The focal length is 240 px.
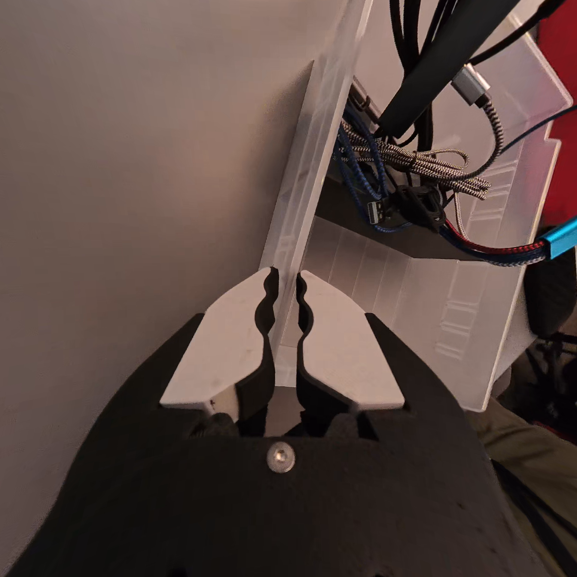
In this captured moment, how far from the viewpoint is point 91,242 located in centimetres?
16.9

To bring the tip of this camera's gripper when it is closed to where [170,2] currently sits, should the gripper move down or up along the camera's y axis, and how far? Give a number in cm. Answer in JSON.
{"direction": "up", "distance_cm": 19.3}

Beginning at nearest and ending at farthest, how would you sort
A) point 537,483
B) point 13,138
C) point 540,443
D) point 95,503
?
point 95,503 → point 13,138 → point 537,483 → point 540,443

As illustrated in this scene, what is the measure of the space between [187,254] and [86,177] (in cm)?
8.0

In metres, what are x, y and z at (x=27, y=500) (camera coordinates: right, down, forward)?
(-0.185, 0.151, 0.172)

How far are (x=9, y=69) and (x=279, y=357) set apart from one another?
0.859ft

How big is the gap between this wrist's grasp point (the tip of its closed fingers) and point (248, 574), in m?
0.12

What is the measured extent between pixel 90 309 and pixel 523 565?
22.7cm

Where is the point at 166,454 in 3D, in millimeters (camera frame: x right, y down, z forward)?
(-25, 34, 50)

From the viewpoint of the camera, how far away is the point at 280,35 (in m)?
0.20

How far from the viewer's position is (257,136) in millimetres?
207

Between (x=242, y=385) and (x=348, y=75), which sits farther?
(x=348, y=75)

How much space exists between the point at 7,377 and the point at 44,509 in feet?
0.34

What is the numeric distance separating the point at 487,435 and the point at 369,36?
58.2cm

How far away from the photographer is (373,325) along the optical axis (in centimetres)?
8.9

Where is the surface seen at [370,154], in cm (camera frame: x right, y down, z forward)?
(5.5, -8.9, 16.1)

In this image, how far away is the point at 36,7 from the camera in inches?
5.73

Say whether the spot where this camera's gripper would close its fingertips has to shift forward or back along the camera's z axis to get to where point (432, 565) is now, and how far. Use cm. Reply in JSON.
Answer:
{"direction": "back", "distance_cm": 10.7}

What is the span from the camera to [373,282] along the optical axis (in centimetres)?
26.8

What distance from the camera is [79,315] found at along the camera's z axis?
0.17m

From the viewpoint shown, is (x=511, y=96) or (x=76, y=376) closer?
(x=76, y=376)

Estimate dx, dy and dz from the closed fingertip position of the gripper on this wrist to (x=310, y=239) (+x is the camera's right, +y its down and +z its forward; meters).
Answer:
(0.022, -0.037, 0.085)

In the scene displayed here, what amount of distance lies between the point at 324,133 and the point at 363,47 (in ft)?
0.54

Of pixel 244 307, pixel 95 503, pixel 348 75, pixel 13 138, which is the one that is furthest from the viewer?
pixel 13 138

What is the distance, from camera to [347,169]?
6.44 inches

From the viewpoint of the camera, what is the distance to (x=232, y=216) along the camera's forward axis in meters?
0.21

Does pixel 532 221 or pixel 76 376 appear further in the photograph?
pixel 532 221
